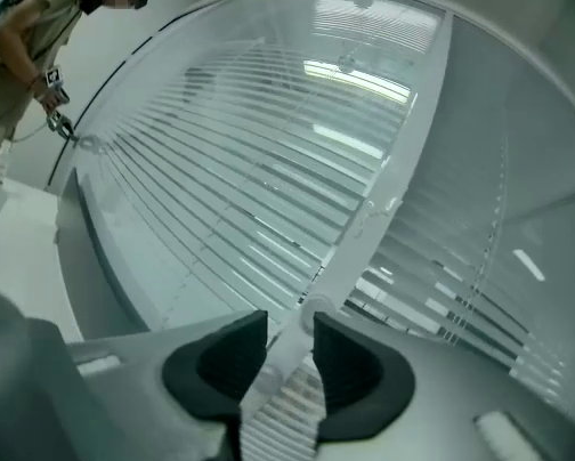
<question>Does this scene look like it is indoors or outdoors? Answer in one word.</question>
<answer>Indoors</answer>
<question>Estimate the distance that separates the spot at (318, 305) and the point at (375, 169). Answer in centimeters.</question>
<answer>17.4</answer>
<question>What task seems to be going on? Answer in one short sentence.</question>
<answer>The gripper seems to be reaching toward a pale frame with shiny panels, but the exact task isn't clear.</answer>
<question>Camera-wise, the spot at (318, 305) or the point at (349, 156), which is closer?</question>
<answer>spot at (318, 305)</answer>
<question>Does the point at (363, 224) lie farther from the camera than the point at (395, 81)? Return a boolean.</question>
<answer>False</answer>
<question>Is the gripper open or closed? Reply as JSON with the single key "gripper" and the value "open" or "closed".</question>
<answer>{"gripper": "open"}</answer>
